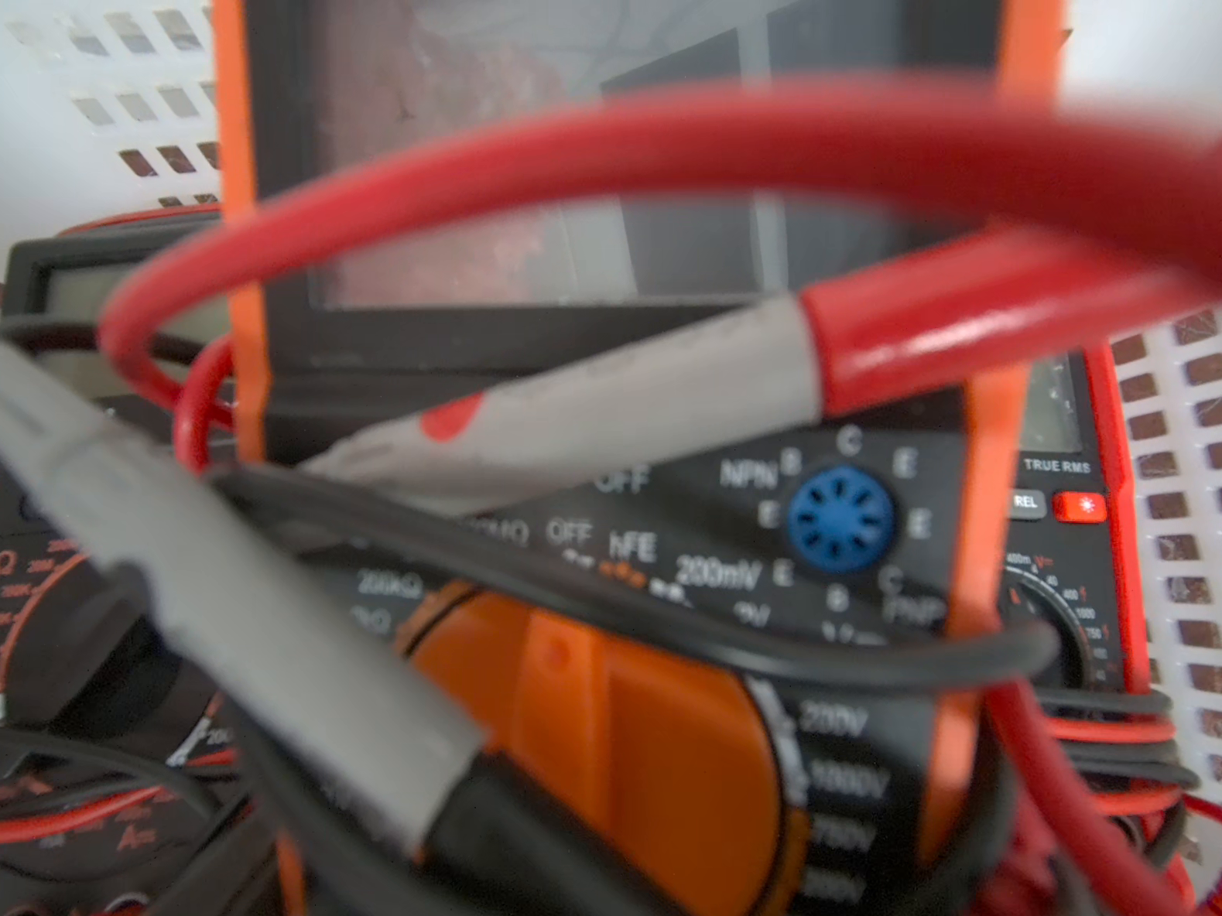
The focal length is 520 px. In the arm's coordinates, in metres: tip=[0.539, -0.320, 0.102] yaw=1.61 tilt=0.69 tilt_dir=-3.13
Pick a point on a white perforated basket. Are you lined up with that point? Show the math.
White perforated basket: at (38, 111)
Spot straight below the gripper: (593, 732)
Offset right in the picture ≈ -0.133 m
Offset up in the picture ≈ 0.132 m
Picture right, in the arm's axes = (cos(yaw), sin(yaw)) = (cos(1.61), sin(1.61)) = (-0.039, 0.999)
Picture up, in the arm's axes = (-sin(yaw), cos(yaw)) = (-0.999, -0.039)
Move = offset right × picture right + offset up × picture up = -0.133 × (-0.039, 0.999) + 0.132 × (-0.999, -0.039) = (-0.127, -0.138) m
New position = tip + move = (0.539, -0.320) + (-0.127, -0.138) = (0.412, -0.458) m
Length of the move = √((-0.127)² + (-0.138)²) = 0.188 m
Lined up (within 0.02 m)? 0.188 ≥ 0.02, so no
